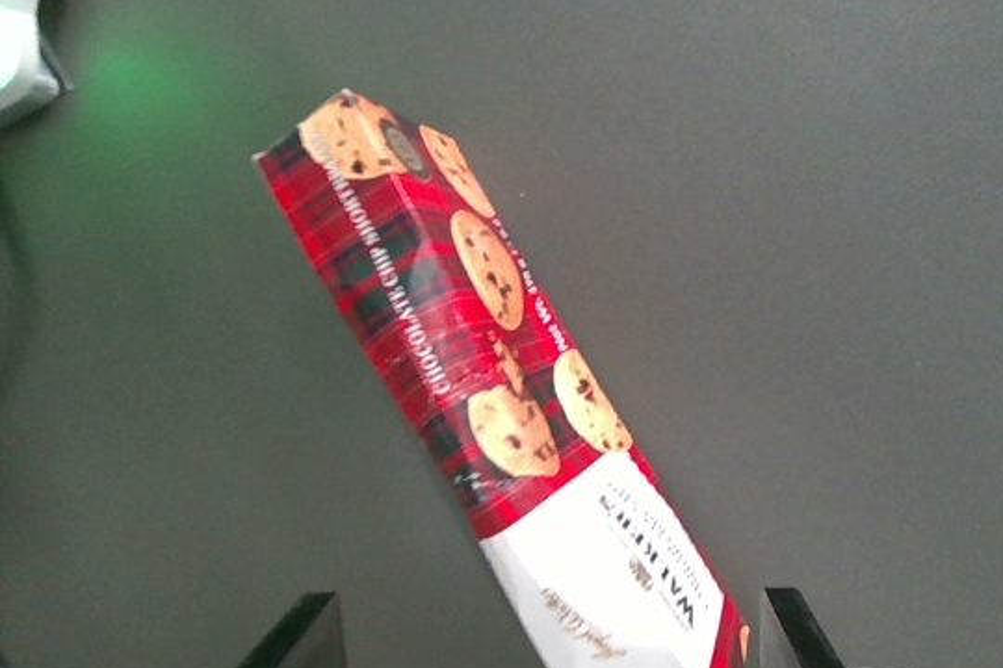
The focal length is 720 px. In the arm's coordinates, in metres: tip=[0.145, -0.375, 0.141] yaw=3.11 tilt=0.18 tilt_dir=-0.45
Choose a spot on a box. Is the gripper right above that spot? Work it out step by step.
Box: at (485, 390)
Going straight down, the gripper lands at: (595, 508)
Offset right in the image ~ -0.031 m
Offset up in the image ~ 0.038 m
Image right, in the arm's axes = (cos(yaw), sin(yaw)) = (cos(3.11), sin(3.11)) = (-1.000, 0.032)
Image up, in the arm's axes = (-sin(yaw), cos(yaw)) = (-0.032, -1.000)
Move = offset right * image right + offset up * image up = -0.031 * (-1.000, 0.032) + 0.038 * (-0.032, -1.000) = (0.030, -0.039) m
Target = tip + move = (0.145, -0.375) + (0.030, -0.039) = (0.175, -0.414) m
Distance to move = sqrt(0.030**2 + (-0.039)**2) = 0.049 m
Lined up (within 0.02 m)? 0.049 >= 0.02, so no
